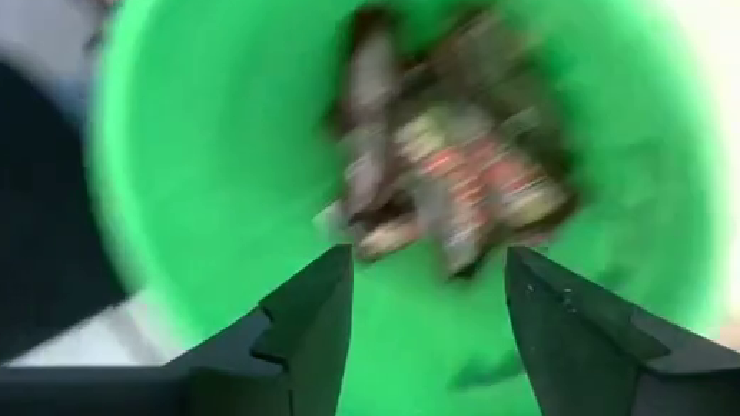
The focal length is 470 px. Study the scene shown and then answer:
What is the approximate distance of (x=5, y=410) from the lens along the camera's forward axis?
1.38 inches

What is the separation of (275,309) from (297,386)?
1.5cm

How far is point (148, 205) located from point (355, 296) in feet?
0.31

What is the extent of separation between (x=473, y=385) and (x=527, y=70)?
0.12 meters

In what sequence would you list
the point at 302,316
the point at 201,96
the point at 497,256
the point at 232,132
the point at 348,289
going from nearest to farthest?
the point at 302,316, the point at 348,289, the point at 201,96, the point at 232,132, the point at 497,256

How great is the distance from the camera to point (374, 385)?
0.564 ft

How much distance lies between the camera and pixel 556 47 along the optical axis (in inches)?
6.96

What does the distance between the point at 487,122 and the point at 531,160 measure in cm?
2.4

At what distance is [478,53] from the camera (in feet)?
0.56

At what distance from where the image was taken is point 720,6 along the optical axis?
0.17 m

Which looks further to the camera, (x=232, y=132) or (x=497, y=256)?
(x=497, y=256)

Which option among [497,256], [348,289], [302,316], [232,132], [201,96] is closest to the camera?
[302,316]

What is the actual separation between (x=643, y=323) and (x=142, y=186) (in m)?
0.14

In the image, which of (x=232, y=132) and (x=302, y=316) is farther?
(x=232, y=132)

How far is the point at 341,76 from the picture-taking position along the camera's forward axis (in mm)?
205

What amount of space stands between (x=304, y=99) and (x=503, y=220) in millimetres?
98

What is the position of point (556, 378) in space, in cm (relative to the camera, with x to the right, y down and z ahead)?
(3.3, 3.0, 8.2)

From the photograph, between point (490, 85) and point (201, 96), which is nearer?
point (201, 96)

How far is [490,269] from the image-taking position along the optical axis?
200 mm

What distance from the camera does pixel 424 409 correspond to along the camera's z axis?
161 mm

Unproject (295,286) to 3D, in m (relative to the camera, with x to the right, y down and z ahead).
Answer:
(-0.013, 0.014, 0.083)

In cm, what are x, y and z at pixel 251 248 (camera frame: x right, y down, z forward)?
(-4.6, 1.5, 18.5)

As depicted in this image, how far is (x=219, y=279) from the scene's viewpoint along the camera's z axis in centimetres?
17.2
